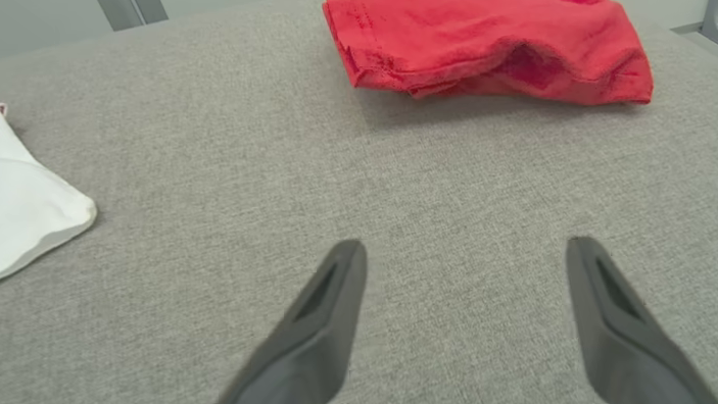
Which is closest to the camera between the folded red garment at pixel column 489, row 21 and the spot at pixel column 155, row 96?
the folded red garment at pixel column 489, row 21
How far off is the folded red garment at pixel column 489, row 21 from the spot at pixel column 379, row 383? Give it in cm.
approximately 17.2 cm
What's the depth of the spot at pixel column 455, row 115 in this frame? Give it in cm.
approximately 26.2 cm
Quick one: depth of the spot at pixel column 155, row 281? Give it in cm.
approximately 21.4 cm
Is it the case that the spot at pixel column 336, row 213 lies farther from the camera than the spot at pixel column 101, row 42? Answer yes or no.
no
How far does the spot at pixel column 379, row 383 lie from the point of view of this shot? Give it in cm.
approximately 17.0 cm
